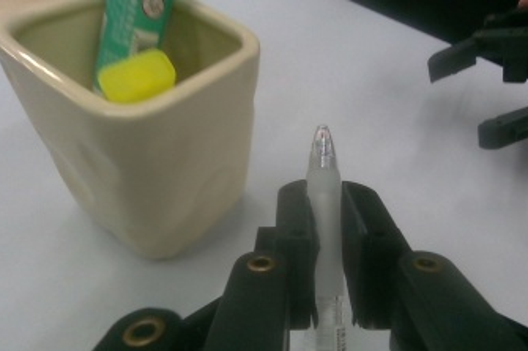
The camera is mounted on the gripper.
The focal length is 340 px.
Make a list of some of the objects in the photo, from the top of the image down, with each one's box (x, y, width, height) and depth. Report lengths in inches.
- green tube: [93, 0, 80, 93]; 5.7 in
- yellow marker: [98, 49, 79, 55]; 4.5 in

